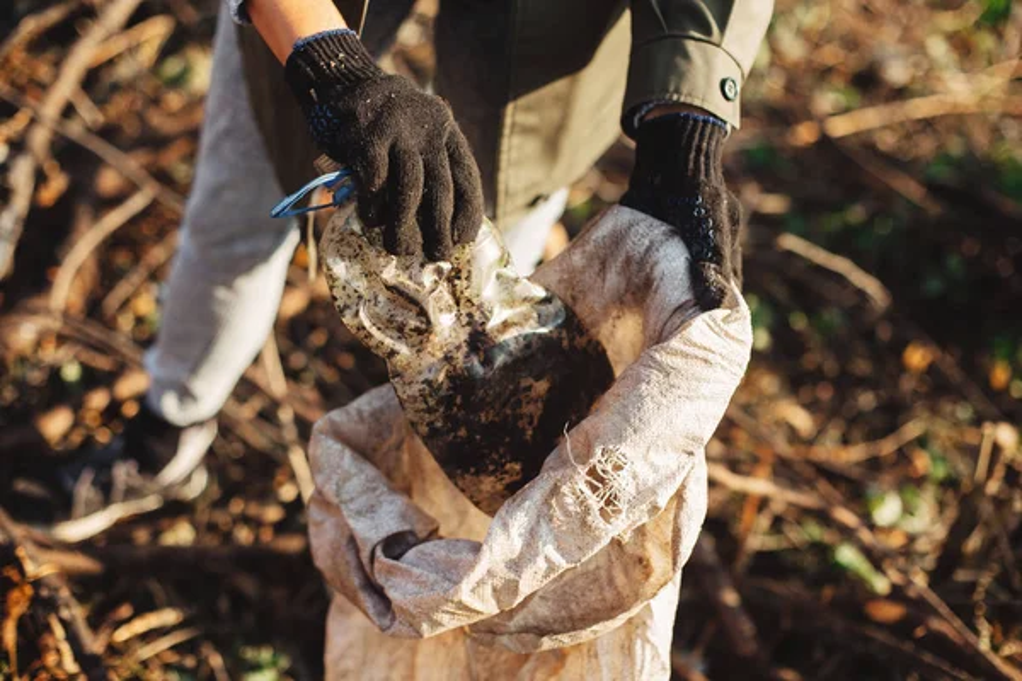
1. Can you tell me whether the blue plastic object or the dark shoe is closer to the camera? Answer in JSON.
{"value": "blue plastic object"}
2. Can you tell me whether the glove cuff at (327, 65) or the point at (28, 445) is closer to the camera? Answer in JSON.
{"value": "glove cuff at (327, 65)"}
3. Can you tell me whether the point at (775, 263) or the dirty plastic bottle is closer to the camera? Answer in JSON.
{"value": "dirty plastic bottle"}
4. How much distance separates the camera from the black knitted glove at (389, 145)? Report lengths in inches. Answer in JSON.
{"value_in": 34.6}
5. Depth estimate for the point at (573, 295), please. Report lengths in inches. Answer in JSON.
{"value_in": 41.3}
